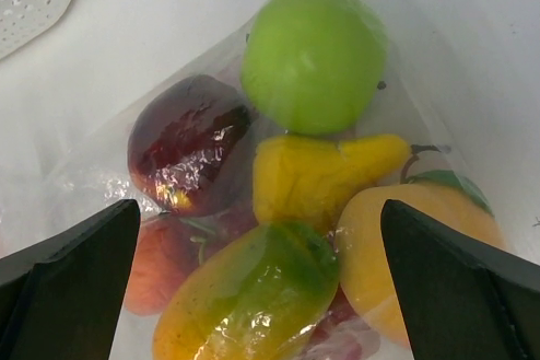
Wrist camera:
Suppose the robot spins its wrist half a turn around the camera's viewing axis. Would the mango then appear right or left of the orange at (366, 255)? Right.
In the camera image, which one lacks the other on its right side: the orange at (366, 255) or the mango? The orange.
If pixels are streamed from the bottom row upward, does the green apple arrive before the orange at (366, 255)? No.
